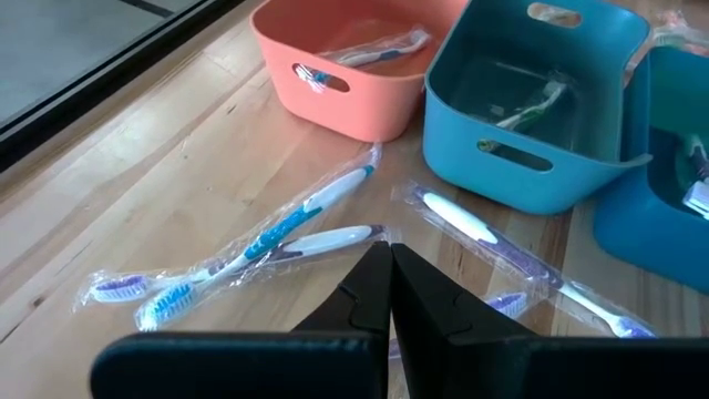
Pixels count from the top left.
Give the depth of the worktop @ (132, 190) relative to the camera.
The depth is 27.8 cm.
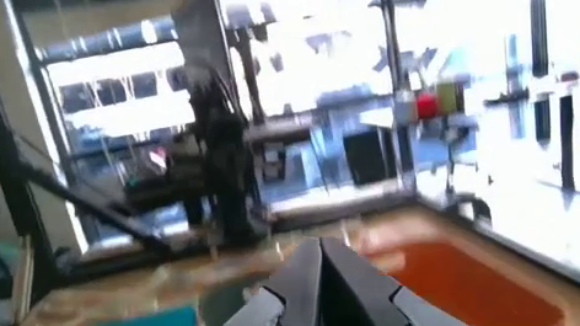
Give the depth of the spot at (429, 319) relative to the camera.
The depth is 6.2 cm.
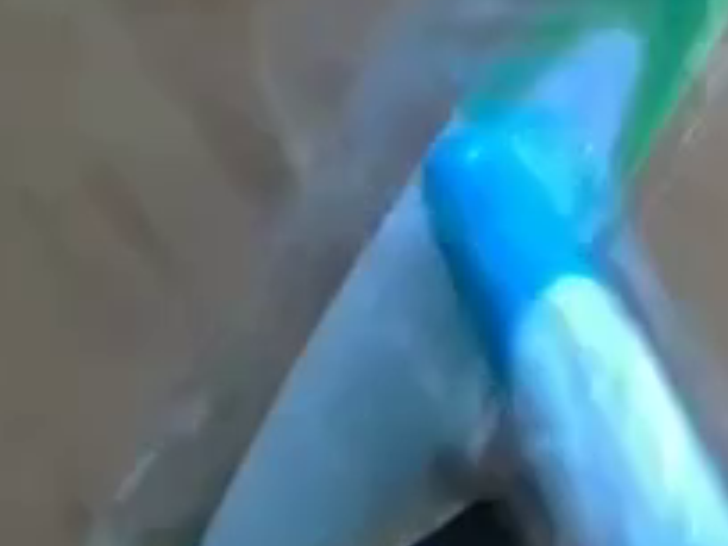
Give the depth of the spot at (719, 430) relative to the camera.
The depth is 9.9 cm.
